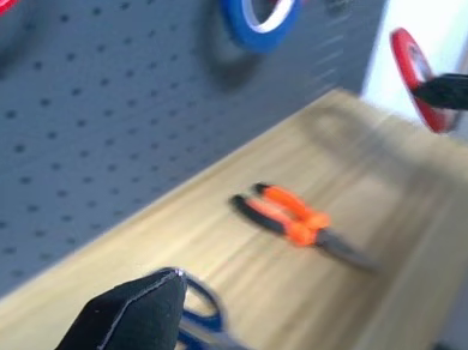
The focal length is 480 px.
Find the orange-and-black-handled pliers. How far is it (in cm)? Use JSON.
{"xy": [276, 209], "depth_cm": 46.6}
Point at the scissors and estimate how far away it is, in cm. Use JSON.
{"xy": [204, 338], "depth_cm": 34.4}
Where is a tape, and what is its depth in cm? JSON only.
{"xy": [258, 35], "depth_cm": 39.8}
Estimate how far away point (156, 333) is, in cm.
8.7
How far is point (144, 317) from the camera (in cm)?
8.2
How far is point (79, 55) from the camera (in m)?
0.301
